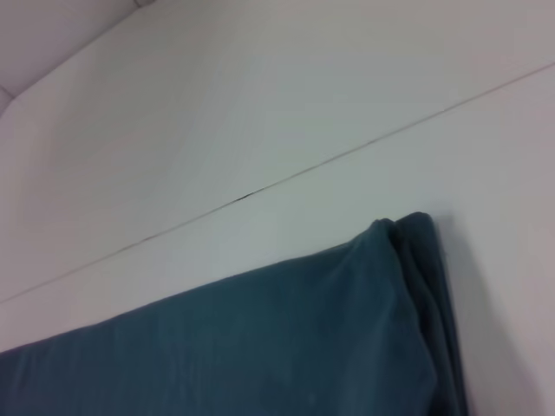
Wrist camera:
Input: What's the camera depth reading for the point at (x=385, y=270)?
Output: 27.3 cm
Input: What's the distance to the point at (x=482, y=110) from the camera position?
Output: 32.6 cm
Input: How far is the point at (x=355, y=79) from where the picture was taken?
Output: 42.7 cm
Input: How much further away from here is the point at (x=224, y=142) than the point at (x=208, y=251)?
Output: 8.8 cm
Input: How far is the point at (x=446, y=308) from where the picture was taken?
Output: 25.7 cm
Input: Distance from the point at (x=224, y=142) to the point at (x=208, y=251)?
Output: 13.0 cm
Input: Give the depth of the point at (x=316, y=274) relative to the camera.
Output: 30.6 cm
